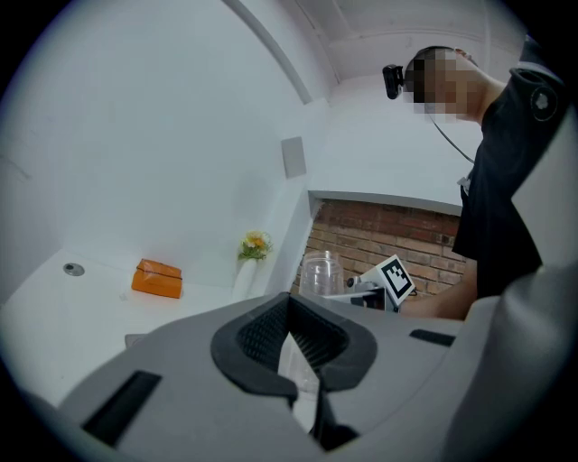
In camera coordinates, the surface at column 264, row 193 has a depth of 70.7 centimeters.
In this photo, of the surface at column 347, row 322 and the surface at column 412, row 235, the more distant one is the surface at column 412, row 235.
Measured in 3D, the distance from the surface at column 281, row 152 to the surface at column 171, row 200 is 63.3 centimeters.
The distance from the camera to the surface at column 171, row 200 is 38.3 centimeters.
